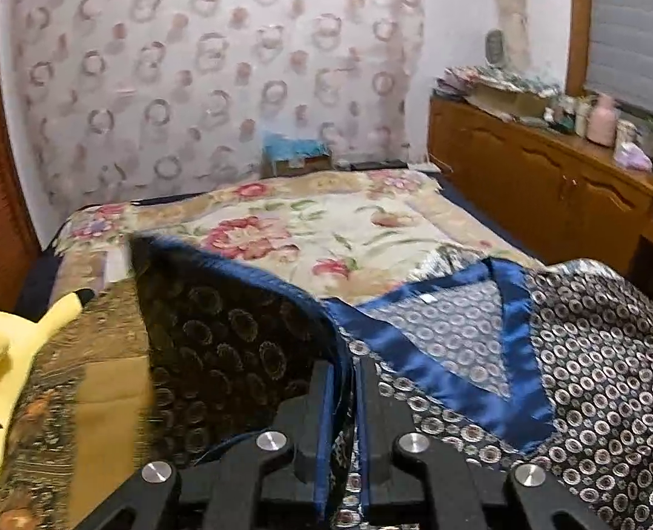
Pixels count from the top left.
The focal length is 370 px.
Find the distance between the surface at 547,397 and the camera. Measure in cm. roughly 26.5cm
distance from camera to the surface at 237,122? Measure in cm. roughly 184.1cm
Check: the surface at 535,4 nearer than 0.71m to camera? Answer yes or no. no
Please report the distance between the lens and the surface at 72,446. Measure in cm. roughly 18.6cm
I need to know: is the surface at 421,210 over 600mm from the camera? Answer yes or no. yes
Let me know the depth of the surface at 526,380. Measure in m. roughly 0.284m
